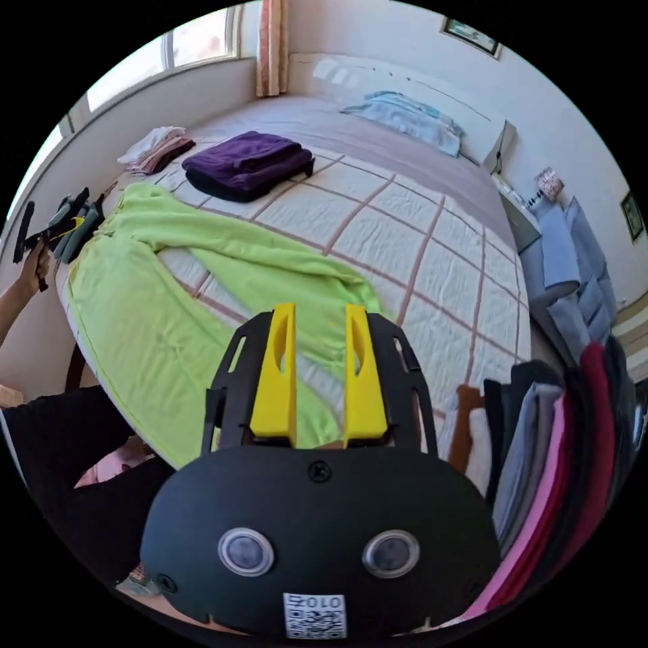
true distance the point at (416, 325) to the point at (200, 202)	19 inches
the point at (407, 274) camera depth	11 inches
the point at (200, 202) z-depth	12 inches
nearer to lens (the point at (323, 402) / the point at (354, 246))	the point at (323, 402)
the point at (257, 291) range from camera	10 inches
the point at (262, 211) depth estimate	12 inches
